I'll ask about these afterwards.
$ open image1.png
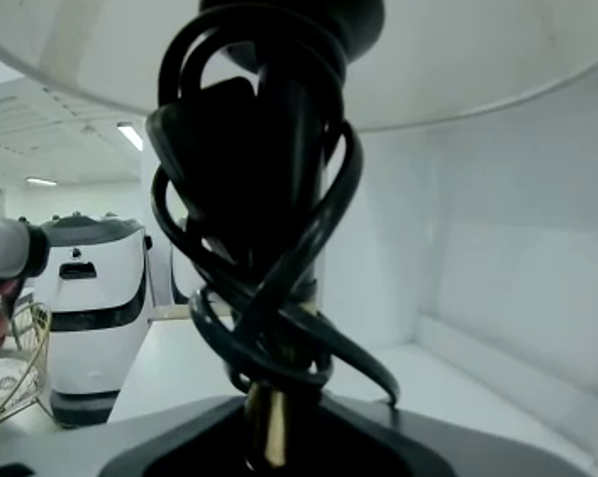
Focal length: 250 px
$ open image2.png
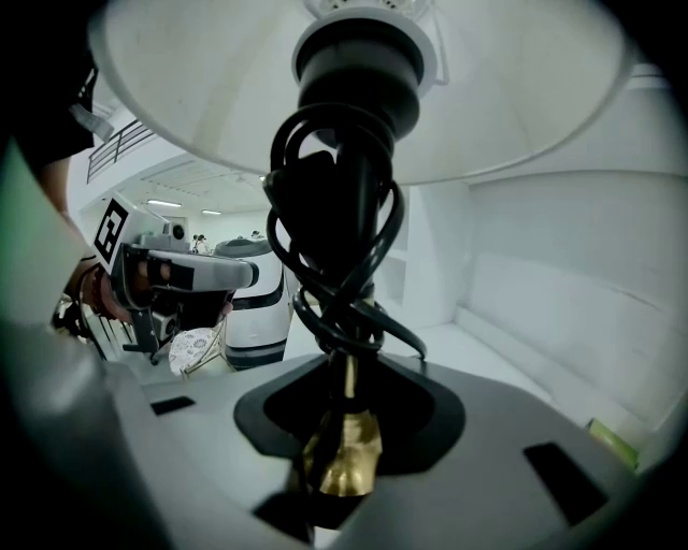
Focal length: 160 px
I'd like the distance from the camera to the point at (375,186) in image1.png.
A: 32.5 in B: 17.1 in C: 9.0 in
B: 17.1 in
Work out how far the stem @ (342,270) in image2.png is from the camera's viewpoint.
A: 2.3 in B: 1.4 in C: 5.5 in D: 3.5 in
D: 3.5 in
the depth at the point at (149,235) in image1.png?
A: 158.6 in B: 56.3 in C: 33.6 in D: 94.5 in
B: 56.3 in
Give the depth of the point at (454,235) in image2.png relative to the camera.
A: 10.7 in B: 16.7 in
B: 16.7 in
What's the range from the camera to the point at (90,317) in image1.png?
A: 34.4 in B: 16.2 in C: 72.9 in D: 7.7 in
A: 34.4 in
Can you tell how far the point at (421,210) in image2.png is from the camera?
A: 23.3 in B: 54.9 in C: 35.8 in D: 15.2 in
D: 15.2 in
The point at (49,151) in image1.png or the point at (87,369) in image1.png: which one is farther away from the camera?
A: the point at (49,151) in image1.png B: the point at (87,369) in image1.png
A: the point at (49,151) in image1.png
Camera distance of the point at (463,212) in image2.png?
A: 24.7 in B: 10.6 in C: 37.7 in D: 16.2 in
D: 16.2 in
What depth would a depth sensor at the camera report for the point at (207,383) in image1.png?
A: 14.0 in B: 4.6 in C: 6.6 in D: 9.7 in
A: 14.0 in
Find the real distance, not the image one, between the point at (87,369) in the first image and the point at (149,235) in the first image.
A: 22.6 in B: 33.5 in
B: 33.5 in
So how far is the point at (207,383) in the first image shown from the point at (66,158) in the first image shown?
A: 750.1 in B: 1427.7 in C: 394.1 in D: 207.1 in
D: 207.1 in
